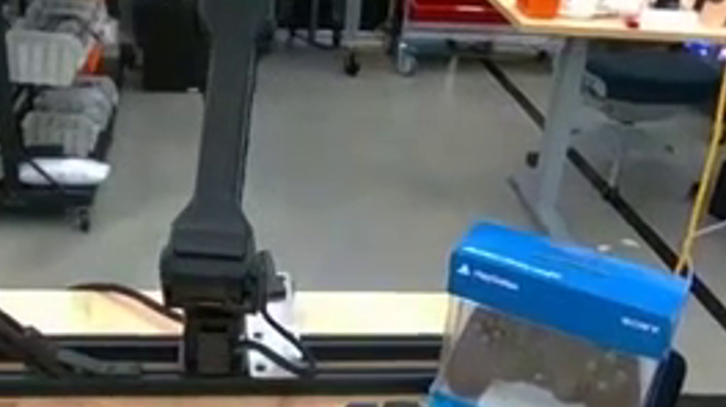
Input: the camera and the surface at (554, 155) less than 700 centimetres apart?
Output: Yes.
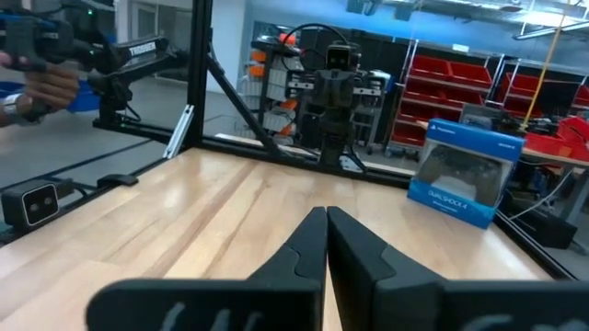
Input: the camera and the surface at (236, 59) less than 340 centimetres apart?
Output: No.
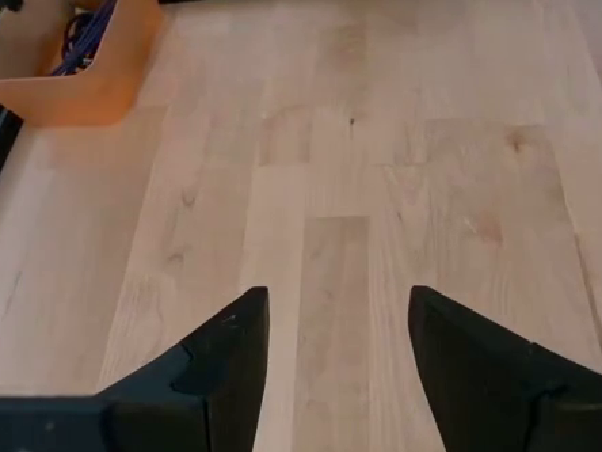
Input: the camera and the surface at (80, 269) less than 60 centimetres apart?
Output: Yes.
